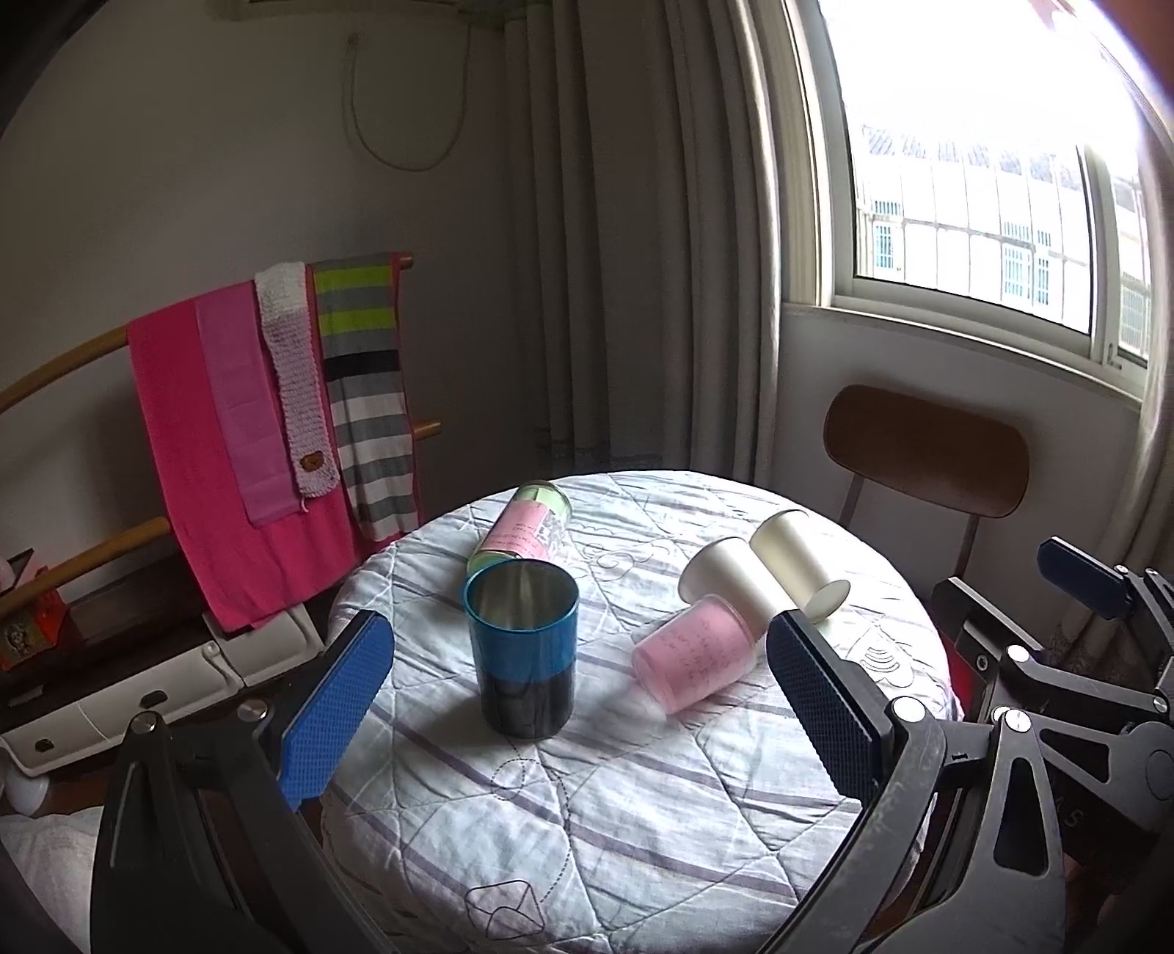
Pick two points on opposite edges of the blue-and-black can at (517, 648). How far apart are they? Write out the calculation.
Physical size: about 5.7 cm
Edge pixels: (472, 648), (575, 648)
Size in the image = 575 - 472 = 103 px
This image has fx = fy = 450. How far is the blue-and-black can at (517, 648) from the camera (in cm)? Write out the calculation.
Depth = focal length * physical size / size in the image = 450 * 5.7 / 103 = 24.9 cm
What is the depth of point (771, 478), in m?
1.01
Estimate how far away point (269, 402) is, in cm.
84.5
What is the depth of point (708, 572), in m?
0.32
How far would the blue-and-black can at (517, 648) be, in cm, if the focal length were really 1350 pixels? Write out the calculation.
Depth = focal length * physical size / size in the image = 1350 * 5.7 / 103 = 74.7 cm
